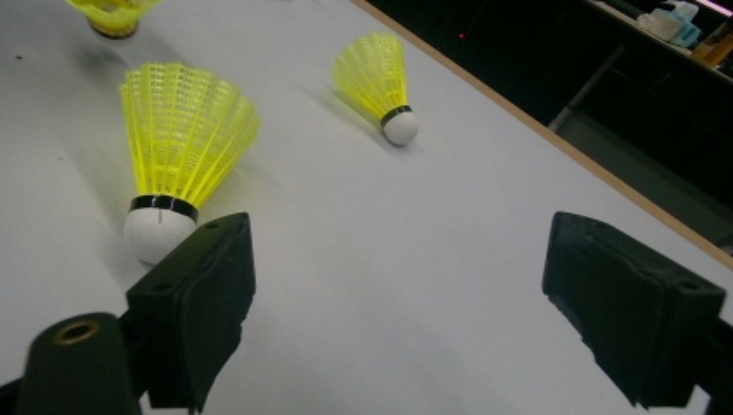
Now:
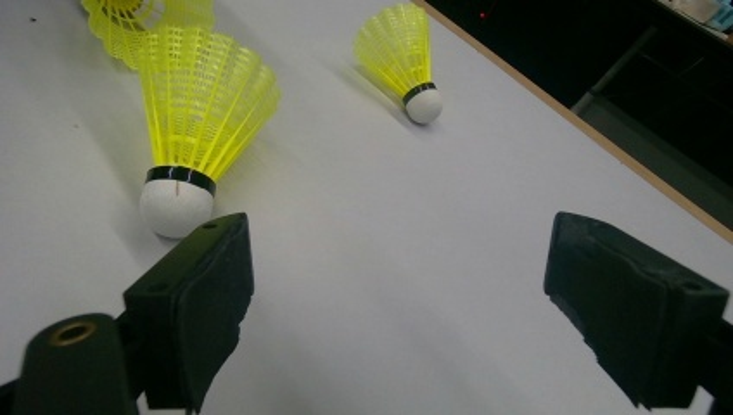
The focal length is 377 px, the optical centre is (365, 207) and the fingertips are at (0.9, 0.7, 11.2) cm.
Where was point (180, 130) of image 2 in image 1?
[163, 160]
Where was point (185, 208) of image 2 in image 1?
[168, 235]
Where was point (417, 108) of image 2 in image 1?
[394, 130]
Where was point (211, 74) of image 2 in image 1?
[192, 107]
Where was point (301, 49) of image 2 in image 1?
[281, 77]
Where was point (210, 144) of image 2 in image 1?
[192, 172]
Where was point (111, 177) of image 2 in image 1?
[95, 207]
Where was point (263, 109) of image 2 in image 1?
[243, 138]
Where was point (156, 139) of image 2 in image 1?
[139, 169]
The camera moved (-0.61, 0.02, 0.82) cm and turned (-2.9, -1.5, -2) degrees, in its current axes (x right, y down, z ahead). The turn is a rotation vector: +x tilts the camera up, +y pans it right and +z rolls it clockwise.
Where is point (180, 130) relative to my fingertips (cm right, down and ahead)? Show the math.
Match in image 1: (163, 160)
Lens distortion: small
Without the rotation = (163, 160) rotated by (2.9, 1.5, 2) degrees = (176, 134)
Parallax in x = 176 − 180 = -4 px, too small to triangulate
Depth by eye ≈ 15.1 cm
Right of the camera = (x − centre x) × depth ÷ focal length = (180 − 365) × 15.1 ÷ 377 = -7.4 cm
Down from the camera = (y − centre y) × depth ÷ focal length = (130 − 207) × 15.1 ÷ 377 = -3.1 cm
Offset = (right, down, depth) − fingertips = (-7.4, -3.1, 15.1) − (0.9, 0.7, 11.2) = (-8.3, -3.8, 3.9) cm
If I closed now, would that point be between the fingertips? no
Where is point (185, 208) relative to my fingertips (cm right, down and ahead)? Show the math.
Match in image 1: (168, 235)
Lens distortion: small
Without the rotation = (168, 235) rotated by (2.9, 1.5, 2) degrees = (180, 209)
Parallax in x = 180 − 185 = -5 px, too small to triangulate
Depth by eye ≈ 14.2 cm
Right of the camera = (x − centre x) × depth ÷ focal length = (185 − 365) × 14.2 ÷ 377 = -6.8 cm
Down from the camera = (y − centre y) × depth ÷ focal length = (208 − 207) × 14.2 ÷ 377 = 0.0 cm
Offset = (right, down, depth) − fingertips = (-6.8, 0.0, 14.2) − (0.9, 0.7, 11.2) = (-7.7, -0.7, 3.0) cm
If I closed now, would that point be between the fingertips? no
